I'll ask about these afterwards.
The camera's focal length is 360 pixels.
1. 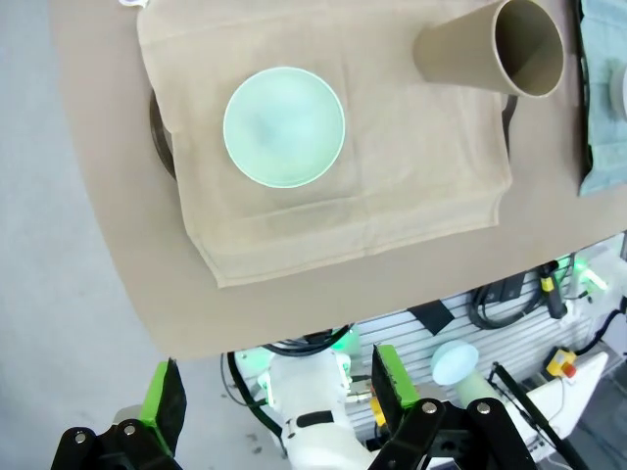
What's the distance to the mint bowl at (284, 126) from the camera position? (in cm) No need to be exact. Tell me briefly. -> Maybe 33 cm.
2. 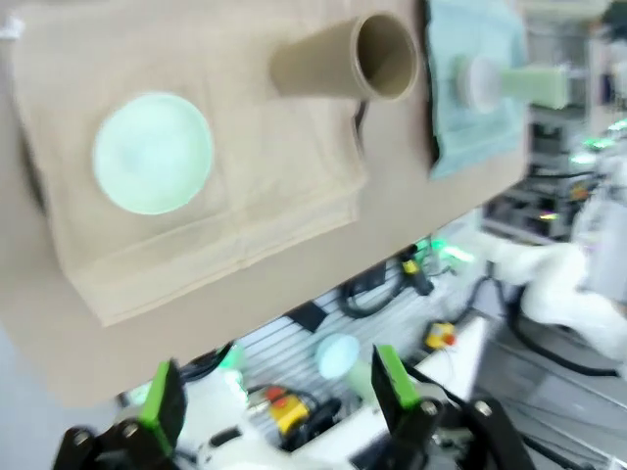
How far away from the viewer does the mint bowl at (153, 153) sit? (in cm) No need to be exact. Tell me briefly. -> About 31 cm.
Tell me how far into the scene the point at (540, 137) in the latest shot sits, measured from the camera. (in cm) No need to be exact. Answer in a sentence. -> That's 225 cm.
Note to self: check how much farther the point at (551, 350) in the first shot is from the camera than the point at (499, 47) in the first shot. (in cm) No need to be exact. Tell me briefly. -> Something like 55 cm.
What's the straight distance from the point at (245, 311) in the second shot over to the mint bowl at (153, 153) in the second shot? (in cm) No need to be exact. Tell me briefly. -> About 26 cm.
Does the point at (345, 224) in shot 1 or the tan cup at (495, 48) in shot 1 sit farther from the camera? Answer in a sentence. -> The point at (345, 224) in shot 1 is the farther one.
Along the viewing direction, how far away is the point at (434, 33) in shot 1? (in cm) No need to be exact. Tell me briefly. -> 30 cm, roughly.
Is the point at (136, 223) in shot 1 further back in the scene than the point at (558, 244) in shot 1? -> No
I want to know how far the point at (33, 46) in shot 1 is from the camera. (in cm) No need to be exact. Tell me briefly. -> Looks like 92 cm.
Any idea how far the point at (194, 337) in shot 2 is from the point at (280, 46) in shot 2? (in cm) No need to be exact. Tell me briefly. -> 39 cm or so.
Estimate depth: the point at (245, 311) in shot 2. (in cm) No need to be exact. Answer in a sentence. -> The depth is 49 cm.
